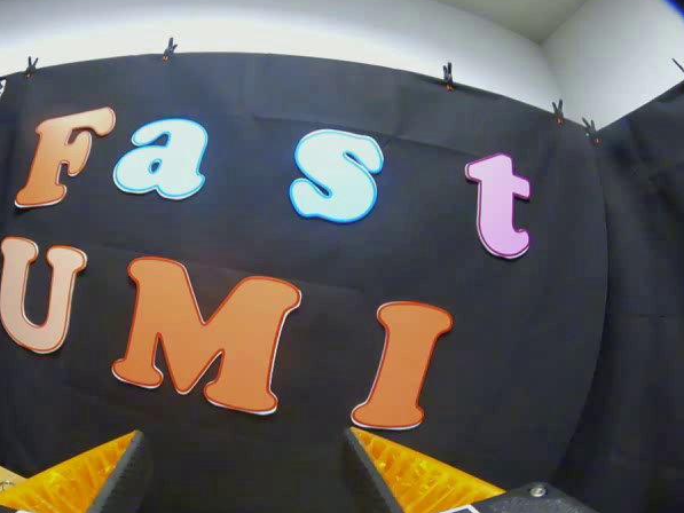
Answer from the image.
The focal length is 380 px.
Input: the camera and point (x=378, y=111) more than 20 in apart?
Options: Yes | No
Output: Yes
Input: the camera and point (x=440, y=251) more than 40 in apart?
Options: No | Yes
Output: No
Input: the camera and point (x=186, y=135) more than 20 in apart?
Options: No | Yes
Output: Yes
Input: the camera and point (x=355, y=400) more than 20 in apart?
Options: No | Yes
Output: Yes
Input: the camera and point (x=222, y=154) more than 24 in apart?
Options: No | Yes
Output: Yes
